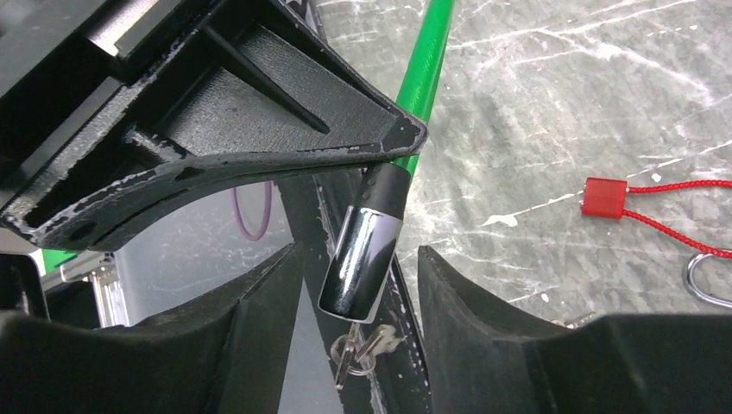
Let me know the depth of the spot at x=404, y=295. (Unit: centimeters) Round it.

42 centimeters

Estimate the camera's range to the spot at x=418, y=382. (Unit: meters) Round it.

0.41 meters

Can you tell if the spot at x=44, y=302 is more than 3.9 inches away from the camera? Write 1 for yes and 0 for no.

1

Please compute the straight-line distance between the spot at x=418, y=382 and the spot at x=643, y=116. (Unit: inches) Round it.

13 inches

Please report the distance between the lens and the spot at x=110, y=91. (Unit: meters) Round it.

0.10 meters

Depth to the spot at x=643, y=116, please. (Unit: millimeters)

326 millimeters

